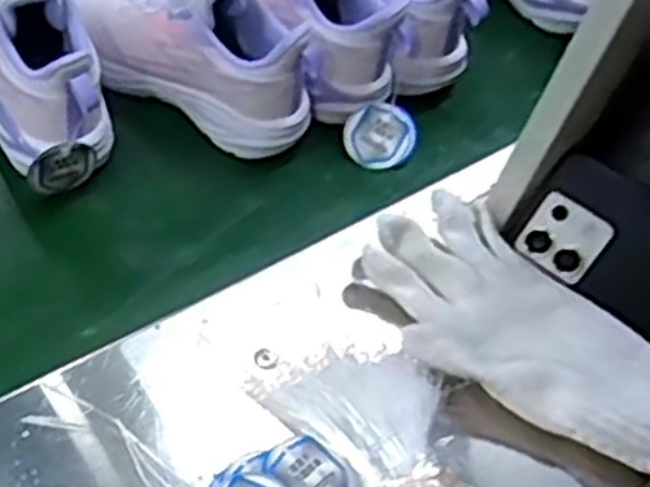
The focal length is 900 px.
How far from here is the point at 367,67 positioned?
685 mm

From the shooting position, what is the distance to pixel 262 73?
0.626m

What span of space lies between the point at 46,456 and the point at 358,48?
37.1 centimetres

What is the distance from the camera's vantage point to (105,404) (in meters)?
0.497

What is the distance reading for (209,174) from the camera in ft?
2.137

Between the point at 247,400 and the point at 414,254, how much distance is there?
0.482ft

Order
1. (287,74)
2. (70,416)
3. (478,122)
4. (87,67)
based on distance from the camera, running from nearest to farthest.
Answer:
(70,416)
(87,67)
(287,74)
(478,122)

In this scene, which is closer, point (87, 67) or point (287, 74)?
point (87, 67)

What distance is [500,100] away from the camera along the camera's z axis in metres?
0.775

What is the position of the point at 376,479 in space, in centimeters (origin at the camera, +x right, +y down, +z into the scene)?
(2.6, 12.5, 47.9)

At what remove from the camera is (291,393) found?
0.512m

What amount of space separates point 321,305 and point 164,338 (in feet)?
0.340

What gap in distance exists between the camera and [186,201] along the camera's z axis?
0.625 m

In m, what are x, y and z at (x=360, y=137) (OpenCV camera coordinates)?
(0.022, -0.077, 0.698)

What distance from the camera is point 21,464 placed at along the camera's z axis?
1.489ft

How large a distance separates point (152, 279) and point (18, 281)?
87 mm

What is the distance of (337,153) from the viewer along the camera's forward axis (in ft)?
2.286

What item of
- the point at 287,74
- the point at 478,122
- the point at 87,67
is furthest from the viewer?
the point at 478,122

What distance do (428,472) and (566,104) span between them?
0.227 meters

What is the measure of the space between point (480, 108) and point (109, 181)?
30.8cm

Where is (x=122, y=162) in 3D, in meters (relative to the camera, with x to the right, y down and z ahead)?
(-0.146, -0.058, 0.643)

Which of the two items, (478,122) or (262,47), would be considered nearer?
(262,47)
